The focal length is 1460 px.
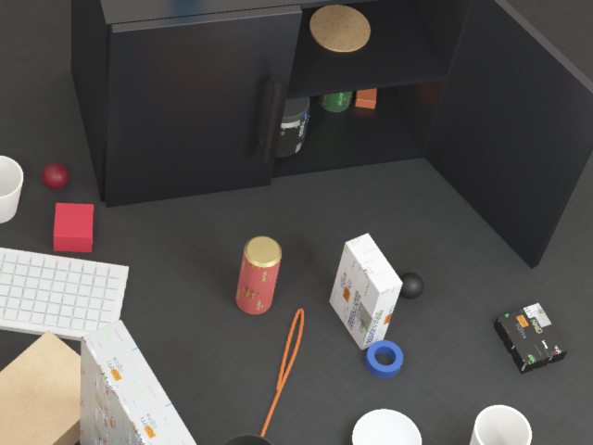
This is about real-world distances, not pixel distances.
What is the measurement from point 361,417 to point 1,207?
606 mm

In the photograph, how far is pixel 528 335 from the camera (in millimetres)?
2144

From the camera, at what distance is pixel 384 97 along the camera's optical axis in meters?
2.397

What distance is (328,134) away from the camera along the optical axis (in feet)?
7.668

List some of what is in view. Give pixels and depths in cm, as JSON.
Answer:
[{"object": "coaster", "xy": [339, 28], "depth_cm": 220.6}]

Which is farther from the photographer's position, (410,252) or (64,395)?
(410,252)

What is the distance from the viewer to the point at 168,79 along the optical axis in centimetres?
200.0

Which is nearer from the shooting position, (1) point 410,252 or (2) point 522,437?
(2) point 522,437

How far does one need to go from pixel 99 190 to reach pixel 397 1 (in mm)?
542

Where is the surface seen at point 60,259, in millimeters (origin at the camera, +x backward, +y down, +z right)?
(-2134, 53, -344)

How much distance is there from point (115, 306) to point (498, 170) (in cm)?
60.5

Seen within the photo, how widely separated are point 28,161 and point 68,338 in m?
0.323

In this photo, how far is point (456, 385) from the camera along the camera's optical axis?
2.112 meters

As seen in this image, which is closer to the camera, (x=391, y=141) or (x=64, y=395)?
(x=64, y=395)

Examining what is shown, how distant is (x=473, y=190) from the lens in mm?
2275

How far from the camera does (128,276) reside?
2148 mm

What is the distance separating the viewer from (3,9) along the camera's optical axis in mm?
2416

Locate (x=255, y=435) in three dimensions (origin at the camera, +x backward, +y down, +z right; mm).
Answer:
(-1921, 280, -54)
